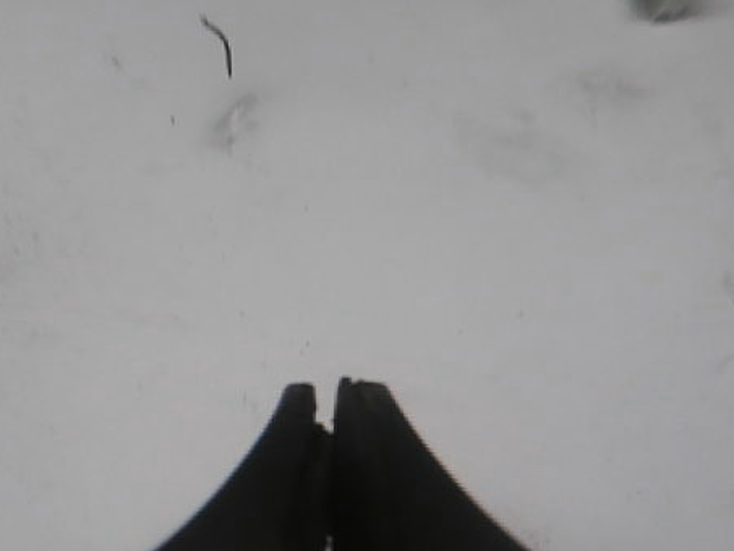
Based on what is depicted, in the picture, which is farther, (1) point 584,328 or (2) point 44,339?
(1) point 584,328

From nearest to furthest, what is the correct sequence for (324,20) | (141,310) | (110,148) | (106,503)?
1. (106,503)
2. (141,310)
3. (110,148)
4. (324,20)

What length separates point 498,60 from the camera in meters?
0.38

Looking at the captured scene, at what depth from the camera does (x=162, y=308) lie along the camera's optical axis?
12.61 inches

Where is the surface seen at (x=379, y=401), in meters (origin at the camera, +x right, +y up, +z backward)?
(0.002, -0.018, -0.114)

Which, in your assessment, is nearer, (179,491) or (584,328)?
(179,491)

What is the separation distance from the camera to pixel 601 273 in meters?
0.34

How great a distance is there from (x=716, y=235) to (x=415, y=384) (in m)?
0.15

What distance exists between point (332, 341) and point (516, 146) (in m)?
0.12

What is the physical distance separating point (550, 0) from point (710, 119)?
9.4 centimetres

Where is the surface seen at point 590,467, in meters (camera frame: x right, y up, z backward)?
(0.086, -0.074, -0.312)

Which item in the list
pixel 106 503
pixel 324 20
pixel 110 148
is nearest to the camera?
pixel 106 503

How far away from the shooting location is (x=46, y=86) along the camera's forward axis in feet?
1.15

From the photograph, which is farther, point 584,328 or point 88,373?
point 584,328

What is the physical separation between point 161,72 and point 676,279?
0.24 meters

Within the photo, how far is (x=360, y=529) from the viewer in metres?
0.09

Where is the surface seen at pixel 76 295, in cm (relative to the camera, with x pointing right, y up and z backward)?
(-11.7, -0.8, -31.8)

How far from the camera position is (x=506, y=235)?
1.128ft

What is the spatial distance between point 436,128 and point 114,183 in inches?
5.68

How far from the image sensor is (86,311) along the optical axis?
0.32m

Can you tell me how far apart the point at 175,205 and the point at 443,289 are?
4.69 inches

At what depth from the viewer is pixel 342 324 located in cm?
32.4

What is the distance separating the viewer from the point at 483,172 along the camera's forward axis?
0.35 m
